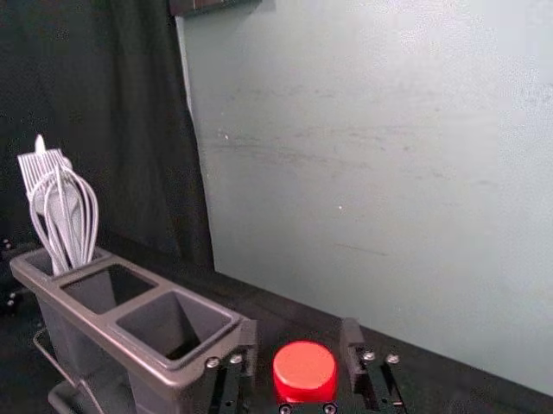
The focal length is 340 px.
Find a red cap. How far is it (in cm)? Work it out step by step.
Location: (304, 371)
Edges: (272, 374), (337, 369)
Span in the image = √((337 - 272)² + (374 - 369)²) = 65 px
True span ≈ 3.0 cm
Distance = focal length · true span / span in the image = 340 · 3.0 / 65 = 15.7 cm
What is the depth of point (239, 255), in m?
0.987
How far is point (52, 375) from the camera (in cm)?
37.7
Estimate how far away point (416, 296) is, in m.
0.697
